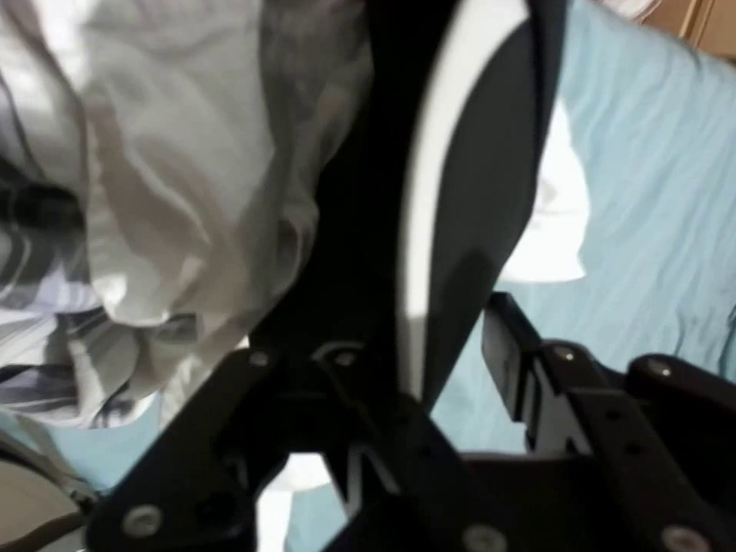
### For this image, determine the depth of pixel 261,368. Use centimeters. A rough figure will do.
12 centimeters.

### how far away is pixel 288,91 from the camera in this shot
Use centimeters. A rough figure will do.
18 centimeters.

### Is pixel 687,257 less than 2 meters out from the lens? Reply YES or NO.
YES.

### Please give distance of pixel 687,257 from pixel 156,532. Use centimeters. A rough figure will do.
104 centimeters.

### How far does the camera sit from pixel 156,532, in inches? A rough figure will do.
3 inches.

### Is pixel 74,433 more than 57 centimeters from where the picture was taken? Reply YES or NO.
NO.

